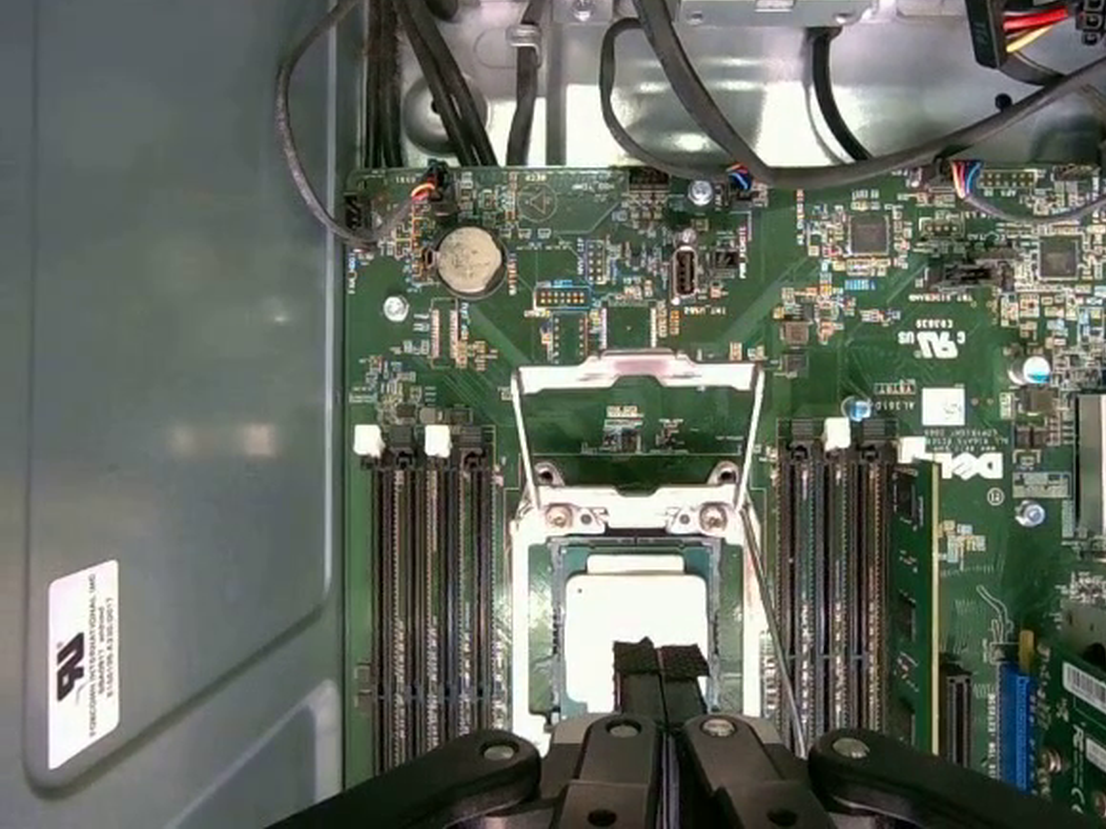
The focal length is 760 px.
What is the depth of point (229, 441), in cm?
17.2
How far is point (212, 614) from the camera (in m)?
0.164
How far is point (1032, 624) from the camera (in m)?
0.228
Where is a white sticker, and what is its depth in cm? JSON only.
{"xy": [82, 601], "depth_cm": 12.4}
